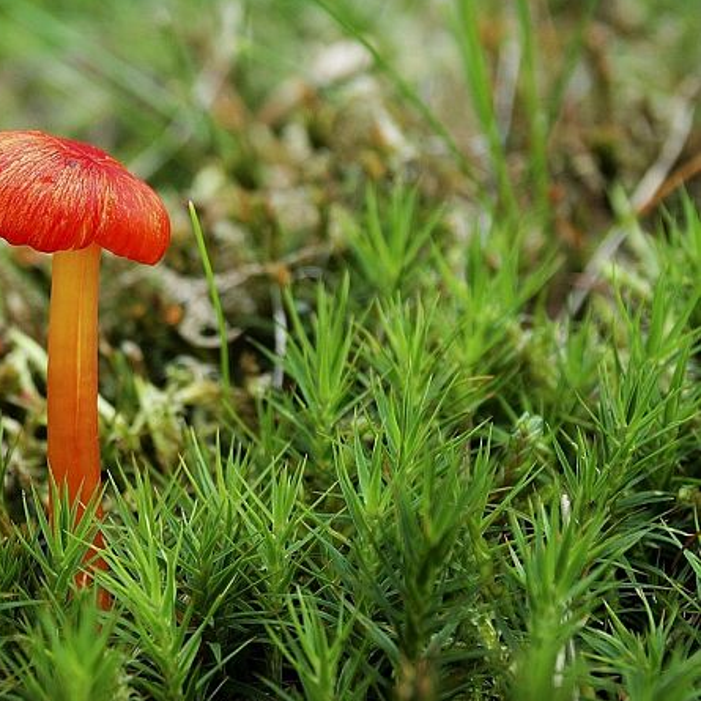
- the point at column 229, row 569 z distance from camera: 5.9 inches.
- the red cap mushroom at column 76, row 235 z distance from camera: 6.0 inches.
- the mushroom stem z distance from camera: 6.5 inches.
